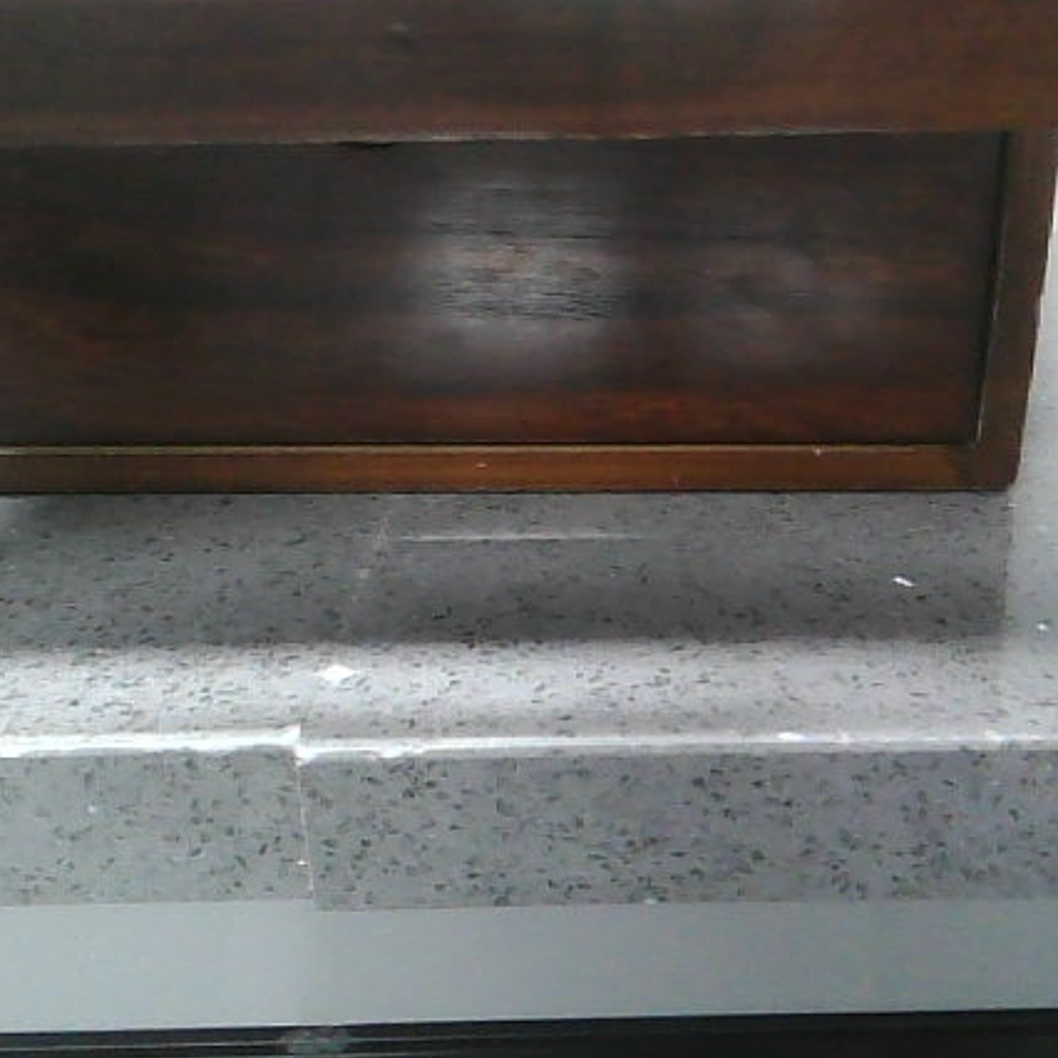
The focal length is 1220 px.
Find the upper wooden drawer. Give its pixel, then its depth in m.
(910, 26), 0.205 m
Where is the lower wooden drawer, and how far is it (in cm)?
(649, 289), 32.7 cm
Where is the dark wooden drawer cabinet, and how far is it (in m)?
(83, 252), 0.322 m
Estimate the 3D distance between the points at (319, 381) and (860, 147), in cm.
15.6
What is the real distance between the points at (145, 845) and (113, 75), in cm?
14.8
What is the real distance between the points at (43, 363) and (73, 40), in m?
0.153
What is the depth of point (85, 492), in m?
0.345
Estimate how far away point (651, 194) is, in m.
0.317
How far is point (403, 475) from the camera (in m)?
0.343
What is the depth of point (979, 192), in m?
0.318
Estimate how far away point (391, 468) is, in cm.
34.3
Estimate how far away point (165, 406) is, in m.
0.336
